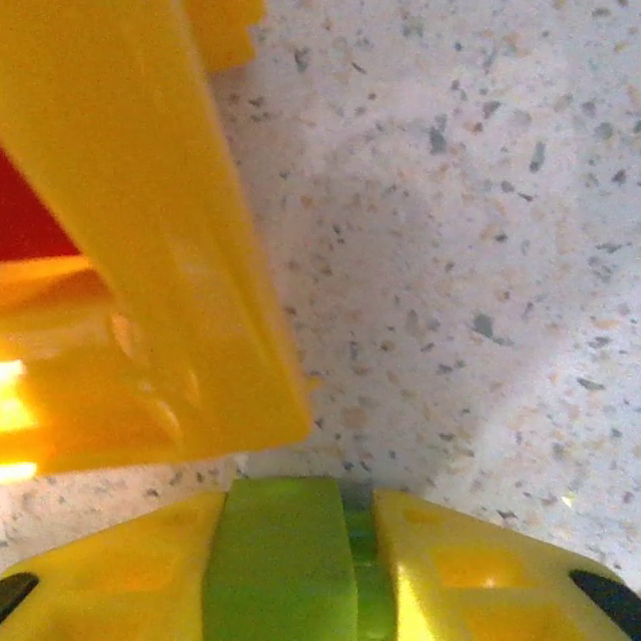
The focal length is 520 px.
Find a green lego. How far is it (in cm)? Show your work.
Location: (277, 561)
Opposite edges: (208, 558), (353, 558)
Size in the image = 353 - 208 = 145 px
Real size: about 2.0 cm
Distance from the camera = focal length * real size / size in the image = 520 * 2.0 / 145 = 7.2 cm
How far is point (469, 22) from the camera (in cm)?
8.1
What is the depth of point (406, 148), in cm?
8.5
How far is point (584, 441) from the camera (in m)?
0.090
